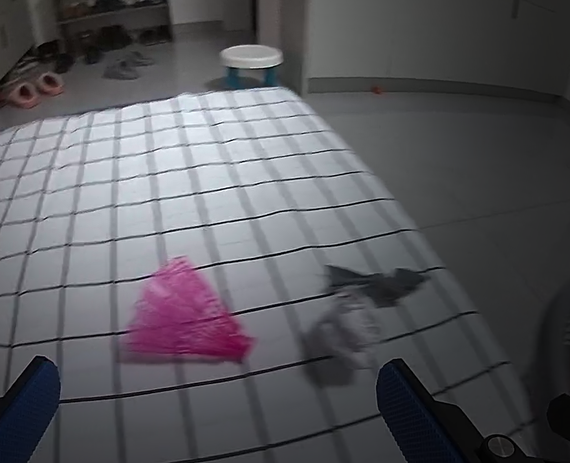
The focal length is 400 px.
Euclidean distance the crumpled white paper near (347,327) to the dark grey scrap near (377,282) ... 0.06 metres
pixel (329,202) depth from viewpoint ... 0.36 metres
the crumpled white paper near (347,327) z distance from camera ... 0.22 metres
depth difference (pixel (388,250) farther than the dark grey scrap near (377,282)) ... 0.05 metres
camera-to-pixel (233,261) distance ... 0.29 metres
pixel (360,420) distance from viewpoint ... 0.21 metres
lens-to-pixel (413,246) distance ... 0.32 metres
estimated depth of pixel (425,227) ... 1.06 metres
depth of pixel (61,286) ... 0.26 metres
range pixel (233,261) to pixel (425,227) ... 0.88 metres
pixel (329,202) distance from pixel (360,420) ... 0.20 metres
